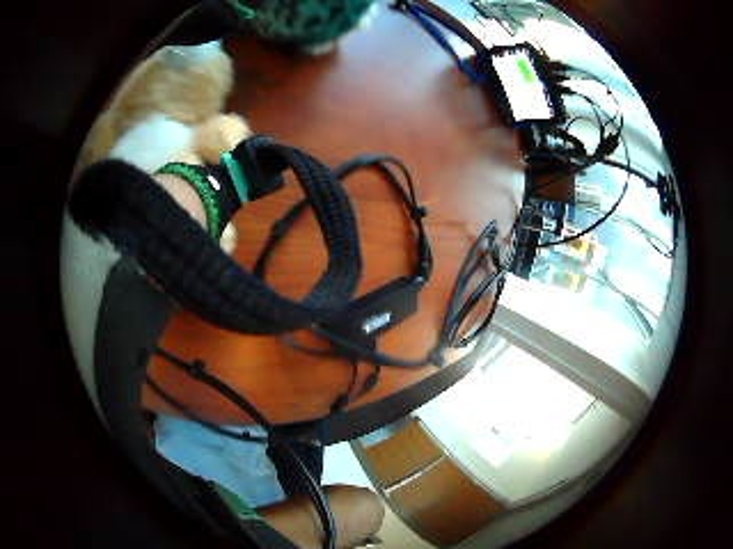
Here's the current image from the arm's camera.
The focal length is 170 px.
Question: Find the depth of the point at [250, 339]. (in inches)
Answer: 4.6 inches

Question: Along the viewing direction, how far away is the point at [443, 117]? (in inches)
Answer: 5.3 inches

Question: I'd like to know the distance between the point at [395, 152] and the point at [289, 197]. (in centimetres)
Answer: 9.0 centimetres

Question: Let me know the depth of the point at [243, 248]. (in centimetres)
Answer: 9.6 centimetres

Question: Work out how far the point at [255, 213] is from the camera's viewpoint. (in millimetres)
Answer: 93 millimetres

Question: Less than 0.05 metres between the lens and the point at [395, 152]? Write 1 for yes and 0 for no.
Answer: 0

